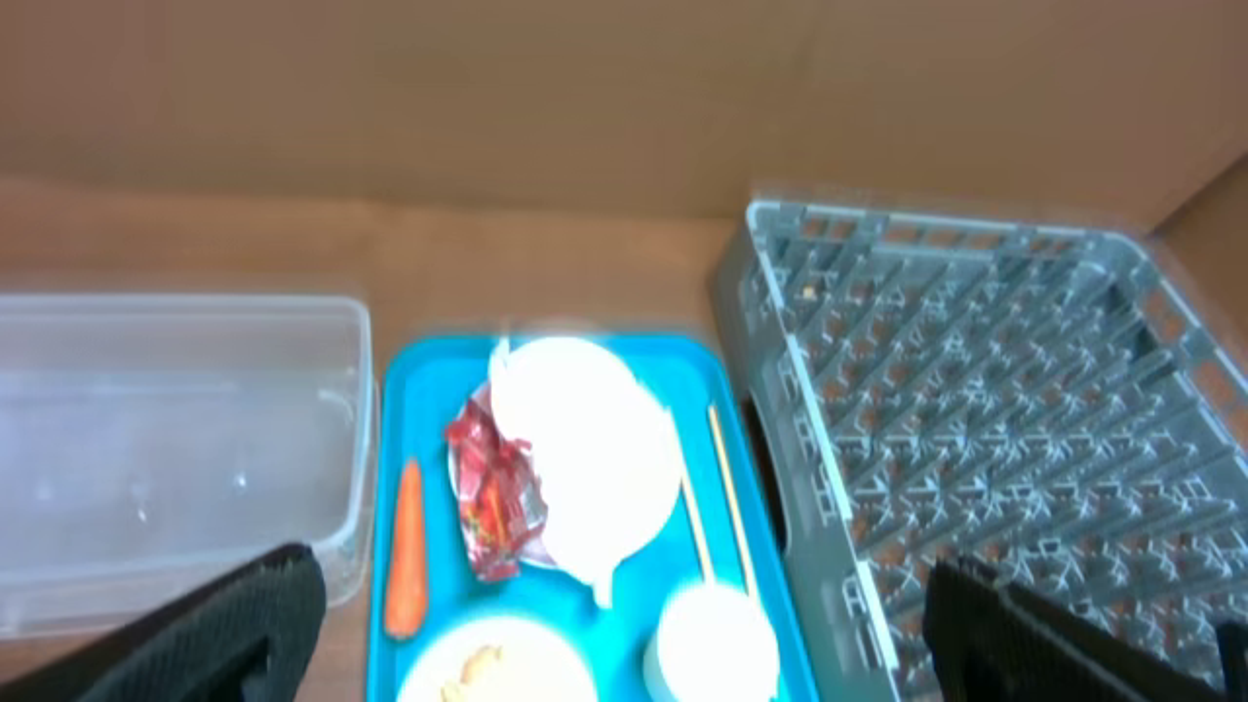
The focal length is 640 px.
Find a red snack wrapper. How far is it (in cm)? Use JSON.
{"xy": [496, 480], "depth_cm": 47.6}
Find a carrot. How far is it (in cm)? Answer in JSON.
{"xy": [404, 585], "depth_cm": 42.1}
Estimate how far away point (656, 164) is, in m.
0.672
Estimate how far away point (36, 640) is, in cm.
38.7
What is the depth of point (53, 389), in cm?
47.2
